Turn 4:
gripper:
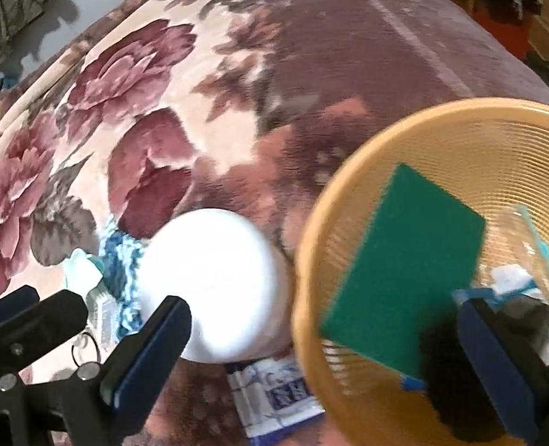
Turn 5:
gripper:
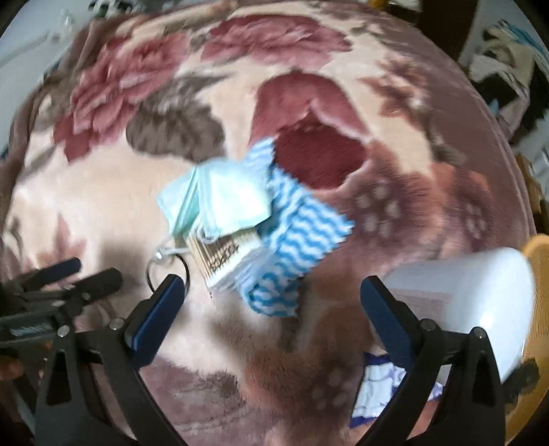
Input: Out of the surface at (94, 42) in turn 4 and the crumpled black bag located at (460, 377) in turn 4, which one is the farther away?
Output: The surface at (94, 42) in turn 4.
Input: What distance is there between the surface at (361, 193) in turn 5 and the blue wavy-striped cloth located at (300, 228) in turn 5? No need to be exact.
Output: 3 inches.
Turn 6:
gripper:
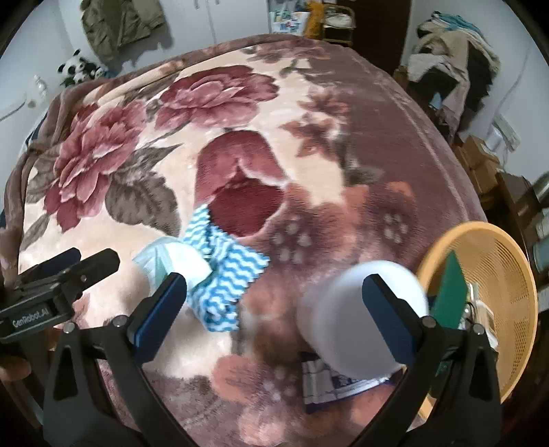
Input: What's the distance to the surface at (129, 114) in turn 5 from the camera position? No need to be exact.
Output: 14 inches.
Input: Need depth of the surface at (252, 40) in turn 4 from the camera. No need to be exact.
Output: 20 inches.
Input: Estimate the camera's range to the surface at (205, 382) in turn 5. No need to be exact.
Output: 7 inches.
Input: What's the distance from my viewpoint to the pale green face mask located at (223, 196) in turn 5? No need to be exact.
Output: 7 inches.
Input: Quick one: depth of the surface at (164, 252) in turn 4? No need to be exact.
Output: 8 inches.
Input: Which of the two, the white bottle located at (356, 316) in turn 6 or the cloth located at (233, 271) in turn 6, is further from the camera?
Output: The cloth.
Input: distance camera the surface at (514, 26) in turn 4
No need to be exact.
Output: 40 inches.
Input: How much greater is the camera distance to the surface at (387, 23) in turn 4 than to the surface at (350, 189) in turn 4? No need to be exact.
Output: 7 inches.
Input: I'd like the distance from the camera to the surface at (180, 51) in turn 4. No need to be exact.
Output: 24 inches.
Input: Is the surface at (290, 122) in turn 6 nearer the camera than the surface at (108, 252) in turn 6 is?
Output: No.
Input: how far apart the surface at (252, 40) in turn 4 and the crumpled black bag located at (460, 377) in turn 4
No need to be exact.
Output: 22 inches.
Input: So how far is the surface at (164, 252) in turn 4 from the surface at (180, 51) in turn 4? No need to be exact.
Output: 22 inches.
